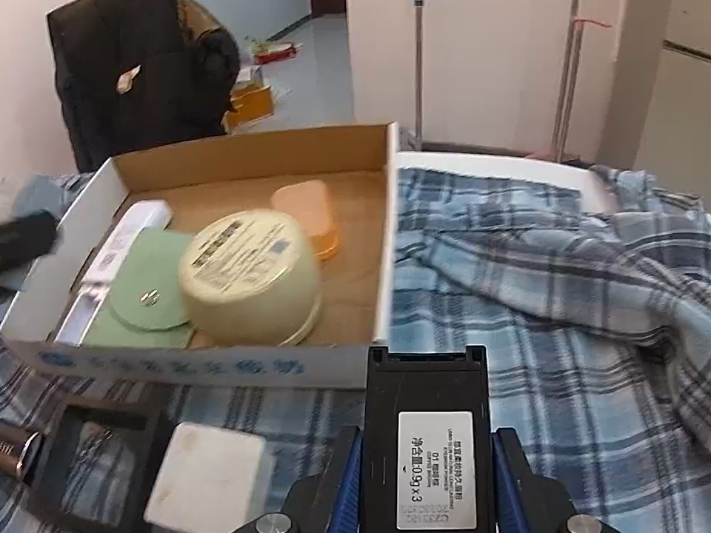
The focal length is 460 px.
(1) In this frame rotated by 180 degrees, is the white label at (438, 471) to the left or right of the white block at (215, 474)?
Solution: left
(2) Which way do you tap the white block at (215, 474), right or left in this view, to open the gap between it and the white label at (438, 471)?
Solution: left
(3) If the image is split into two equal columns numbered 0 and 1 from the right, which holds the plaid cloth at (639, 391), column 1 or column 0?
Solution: column 0
